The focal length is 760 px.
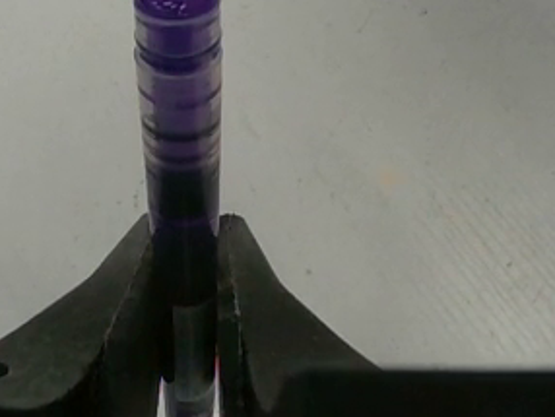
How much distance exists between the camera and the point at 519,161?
0.28 m

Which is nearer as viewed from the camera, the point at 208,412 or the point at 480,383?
the point at 480,383

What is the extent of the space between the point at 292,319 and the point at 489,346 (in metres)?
0.20

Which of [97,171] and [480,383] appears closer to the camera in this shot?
[480,383]

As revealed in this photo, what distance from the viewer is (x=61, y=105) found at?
31.7cm

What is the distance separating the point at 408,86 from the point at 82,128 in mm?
134

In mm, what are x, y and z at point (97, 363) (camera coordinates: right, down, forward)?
(-19, 16, 79)

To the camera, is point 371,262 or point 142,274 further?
point 371,262

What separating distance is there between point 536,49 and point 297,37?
0.299 feet

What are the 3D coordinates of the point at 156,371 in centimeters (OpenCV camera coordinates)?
(-2.0, 2.7, 12.6)

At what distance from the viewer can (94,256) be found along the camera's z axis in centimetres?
30.5

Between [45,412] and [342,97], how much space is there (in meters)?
0.26

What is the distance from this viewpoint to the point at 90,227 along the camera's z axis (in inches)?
12.10

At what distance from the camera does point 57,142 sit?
0.32 m

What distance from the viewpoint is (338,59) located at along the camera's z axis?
0.30 meters

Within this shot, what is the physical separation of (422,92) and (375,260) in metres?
0.07

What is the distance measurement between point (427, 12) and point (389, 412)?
0.924 ft

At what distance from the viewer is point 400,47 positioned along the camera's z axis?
11.71 inches

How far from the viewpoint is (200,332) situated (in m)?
0.13

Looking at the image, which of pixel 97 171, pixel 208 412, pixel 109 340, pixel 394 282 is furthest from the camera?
pixel 97 171

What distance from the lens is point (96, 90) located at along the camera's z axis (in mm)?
316

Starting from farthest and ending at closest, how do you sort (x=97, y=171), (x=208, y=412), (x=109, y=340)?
(x=97, y=171) > (x=208, y=412) > (x=109, y=340)

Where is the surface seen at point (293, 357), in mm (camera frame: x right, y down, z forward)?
(2, 16, 82)
